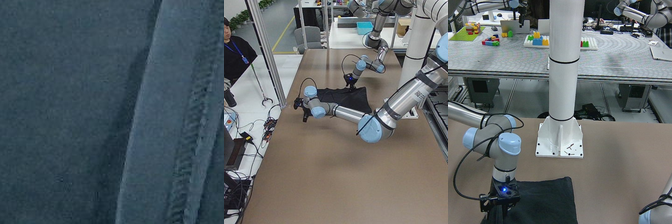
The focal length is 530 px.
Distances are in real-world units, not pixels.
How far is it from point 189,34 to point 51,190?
67mm

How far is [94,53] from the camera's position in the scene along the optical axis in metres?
0.176

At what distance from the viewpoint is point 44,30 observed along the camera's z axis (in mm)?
176

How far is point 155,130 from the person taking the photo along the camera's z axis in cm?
16.5

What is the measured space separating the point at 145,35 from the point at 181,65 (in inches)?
0.69

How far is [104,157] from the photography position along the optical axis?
169mm

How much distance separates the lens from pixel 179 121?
0.165 meters

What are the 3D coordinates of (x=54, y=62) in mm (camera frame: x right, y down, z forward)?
(-19, -16, 174)

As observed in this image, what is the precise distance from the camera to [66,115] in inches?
6.74

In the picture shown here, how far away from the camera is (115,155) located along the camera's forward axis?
17.0cm

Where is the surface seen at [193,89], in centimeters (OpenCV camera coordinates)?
(2.6, -0.7, 16.8)

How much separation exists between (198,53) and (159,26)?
1.6 centimetres

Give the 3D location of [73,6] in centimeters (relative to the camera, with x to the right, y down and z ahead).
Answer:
(-1.3, -3.5, 17.9)

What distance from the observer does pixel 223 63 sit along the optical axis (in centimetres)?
17.1

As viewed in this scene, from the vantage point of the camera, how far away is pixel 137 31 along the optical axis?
0.587 ft

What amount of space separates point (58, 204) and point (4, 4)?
0.068m
